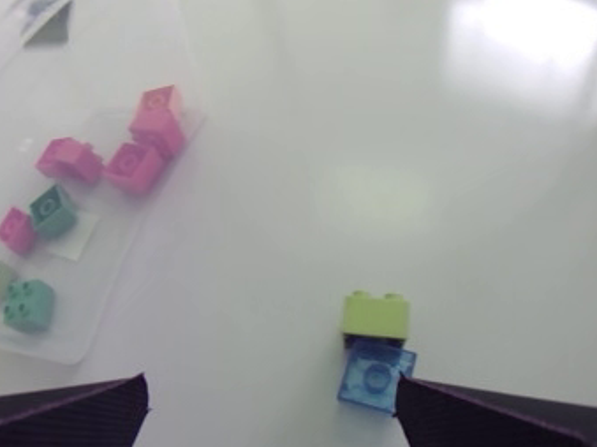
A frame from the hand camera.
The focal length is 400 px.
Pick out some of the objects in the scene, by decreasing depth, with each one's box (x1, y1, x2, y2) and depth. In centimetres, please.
- pink toy block: [130, 109, 185, 160]; 26.2 cm
- pink toy block: [104, 143, 166, 195]; 25.8 cm
- pink toy block: [136, 84, 183, 118]; 25.8 cm
- teal toy block: [4, 280, 55, 333]; 23.6 cm
- blue translucent toy block: [338, 340, 416, 414]; 18.1 cm
- lime green toy block: [342, 290, 410, 347]; 18.1 cm

